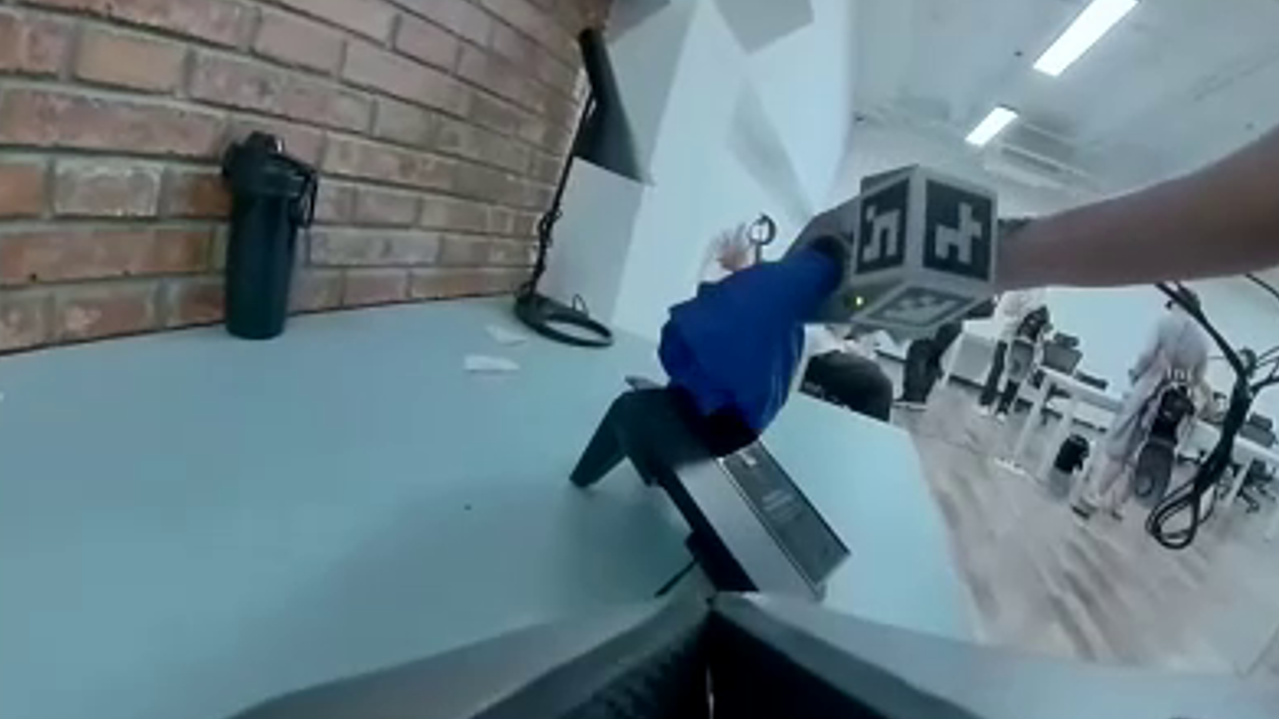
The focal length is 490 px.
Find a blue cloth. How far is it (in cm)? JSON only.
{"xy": [734, 341], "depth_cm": 37.0}
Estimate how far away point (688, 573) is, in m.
0.31
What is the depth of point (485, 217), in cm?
82.2
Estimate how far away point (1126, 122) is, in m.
3.79
